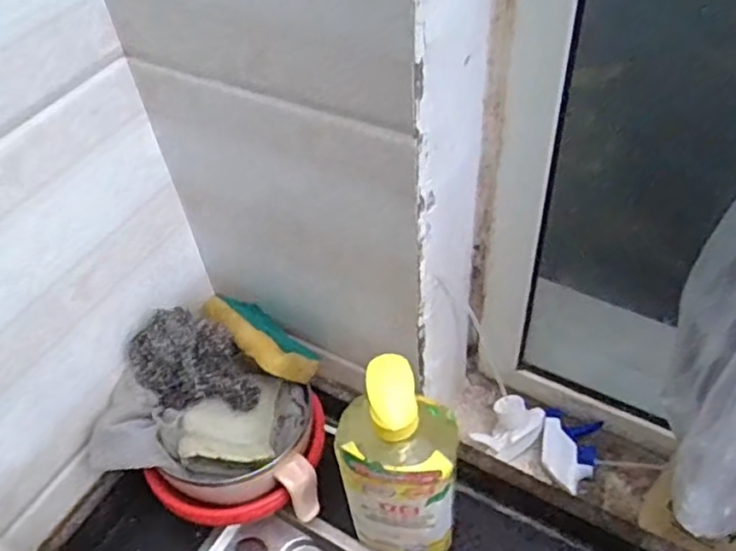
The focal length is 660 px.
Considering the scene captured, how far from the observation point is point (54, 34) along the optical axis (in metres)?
0.45

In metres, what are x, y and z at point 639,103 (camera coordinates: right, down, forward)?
(0.274, -0.173, 0.668)

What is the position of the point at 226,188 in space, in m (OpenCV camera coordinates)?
(-0.122, -0.076, 0.572)

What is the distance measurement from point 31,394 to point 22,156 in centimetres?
20.3

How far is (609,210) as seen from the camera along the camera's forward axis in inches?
30.70

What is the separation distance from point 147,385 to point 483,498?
1.130ft

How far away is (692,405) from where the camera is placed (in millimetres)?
471

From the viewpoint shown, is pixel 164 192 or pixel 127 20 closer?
pixel 127 20

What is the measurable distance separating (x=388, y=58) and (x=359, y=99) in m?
0.04

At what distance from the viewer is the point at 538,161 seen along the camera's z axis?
0.51m

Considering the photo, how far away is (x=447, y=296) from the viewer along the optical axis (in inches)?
23.54

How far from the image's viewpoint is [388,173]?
44.5cm

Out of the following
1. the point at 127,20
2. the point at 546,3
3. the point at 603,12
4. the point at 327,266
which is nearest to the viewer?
the point at 546,3

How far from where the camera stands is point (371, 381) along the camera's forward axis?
1.473 feet

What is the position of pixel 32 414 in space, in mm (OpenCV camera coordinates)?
(-280, 116, 553)

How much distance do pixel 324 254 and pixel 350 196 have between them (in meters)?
0.09

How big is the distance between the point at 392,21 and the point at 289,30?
0.08 meters

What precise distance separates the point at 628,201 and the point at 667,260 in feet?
0.25

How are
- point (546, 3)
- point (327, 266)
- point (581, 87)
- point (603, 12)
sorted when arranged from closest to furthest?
point (546, 3) → point (327, 266) → point (603, 12) → point (581, 87)

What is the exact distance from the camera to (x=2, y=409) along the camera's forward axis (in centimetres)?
52.3

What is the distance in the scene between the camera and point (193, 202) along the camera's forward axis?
1.994 ft

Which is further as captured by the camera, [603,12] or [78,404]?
[603,12]

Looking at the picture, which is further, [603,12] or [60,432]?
[603,12]
